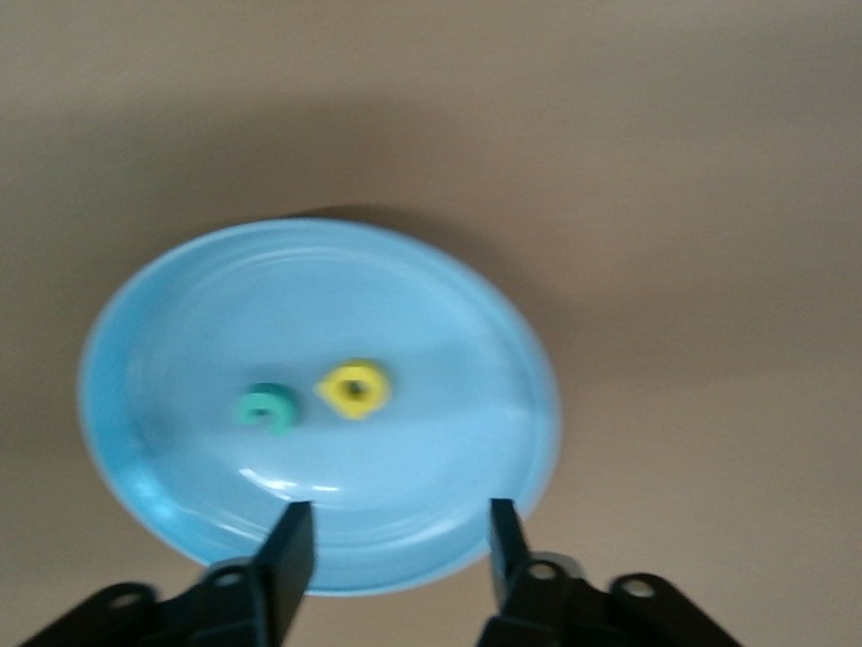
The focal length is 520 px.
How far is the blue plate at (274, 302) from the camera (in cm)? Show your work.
Physical size: about 20.0 cm
Opposite edges: (88, 340), (552, 467)
Size in the image = sqrt((552 - 88)^2 + (467 - 340)^2) = 481 px
Distance from the camera = focal length * physical size / size in the image = 520 * 20.0 / 481 = 21.6 cm
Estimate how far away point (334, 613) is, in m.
0.317
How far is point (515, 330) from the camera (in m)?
0.209
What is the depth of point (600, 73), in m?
0.179
